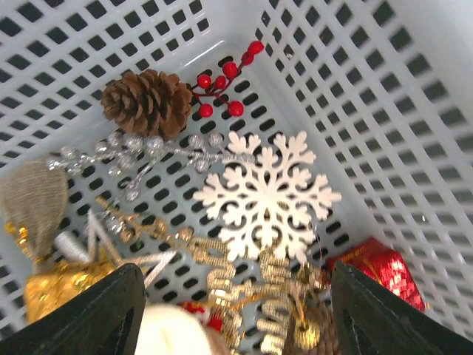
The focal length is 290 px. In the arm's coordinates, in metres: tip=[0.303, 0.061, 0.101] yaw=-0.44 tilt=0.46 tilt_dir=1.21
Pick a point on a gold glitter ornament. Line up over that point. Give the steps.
Gold glitter ornament: at (222, 274)
Where the gripper would land: (245, 236)
Offset right in the picture ≈ -0.015 m
Offset up in the picture ≈ -0.024 m
Picture right, in the arm's axes = (cos(yaw), sin(yaw)) = (cos(-0.44), sin(-0.44)) = (0.905, -0.426)
Picture up, in the arm's axes = (-sin(yaw), cos(yaw)) = (0.426, 0.905)
Move = offset right * picture right + offset up * picture up = -0.015 * (0.905, -0.426) + (-0.024) * (0.426, 0.905) = (-0.024, -0.015) m
Goal = tip + move = (0.303, 0.061) + (-0.024, -0.015) = (0.279, 0.046) m
Distance to move = sqrt((-0.024)^2 + (-0.015)^2) = 0.028 m
Lined up to begin with (within 0.02 m)? 0.028 >= 0.02, so no
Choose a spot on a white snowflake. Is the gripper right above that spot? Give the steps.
White snowflake: at (266, 194)
Where the gripper would land: (245, 236)
Offset right in the picture ≈ 0.012 m
Offset up in the picture ≈ 0.026 m
Picture right, in the arm's axes = (cos(yaw), sin(yaw)) = (cos(-0.44), sin(-0.44)) = (0.905, -0.426)
Picture up, in the arm's axes = (-sin(yaw), cos(yaw)) = (0.426, 0.905)
Move = offset right * picture right + offset up * picture up = 0.012 * (0.905, -0.426) + 0.026 * (0.426, 0.905) = (0.022, 0.018) m
Goal = tip + move = (0.303, 0.061) + (0.022, 0.018) = (0.325, 0.079) m
Distance to move = sqrt(0.022^2 + 0.018^2) = 0.028 m
Lined up (within 0.02 m)? 0.028 >= 0.02, so no
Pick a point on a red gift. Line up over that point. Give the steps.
Red gift: at (377, 270)
Where the gripper would land: (245, 236)
Offset right in the picture ≈ 0.066 m
Offset up in the picture ≈ -0.012 m
Picture right, in the arm's axes = (cos(yaw), sin(yaw)) = (cos(-0.44), sin(-0.44)) = (0.905, -0.426)
Picture up, in the arm's axes = (-sin(yaw), cos(yaw)) = (0.426, 0.905)
Move = offset right * picture right + offset up * picture up = 0.066 * (0.905, -0.426) + (-0.012) * (0.426, 0.905) = (0.055, -0.039) m
Goal = tip + move = (0.303, 0.061) + (0.055, -0.039) = (0.358, 0.022) m
Distance to move = sqrt(0.055^2 + (-0.039)^2) = 0.067 m
Lined up to begin with (within 0.02 m)? 0.067 >= 0.02, so no
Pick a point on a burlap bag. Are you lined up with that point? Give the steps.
Burlap bag: at (33, 200)
Where the gripper would land: (245, 236)
Offset right in the picture ≈ -0.126 m
Offset up in the picture ≈ 0.021 m
Picture right, in the arm's axes = (cos(yaw), sin(yaw)) = (cos(-0.44), sin(-0.44)) = (0.905, -0.426)
Picture up, in the arm's axes = (-sin(yaw), cos(yaw)) = (0.426, 0.905)
Move = offset right * picture right + offset up * picture up = -0.126 * (0.905, -0.426) + 0.021 * (0.426, 0.905) = (-0.105, 0.073) m
Goal = tip + move = (0.303, 0.061) + (-0.105, 0.073) = (0.198, 0.134) m
Distance to move = sqrt((-0.105)^2 + 0.073^2) = 0.128 m
Lined up (within 0.02 m)? 0.128 >= 0.02, so no
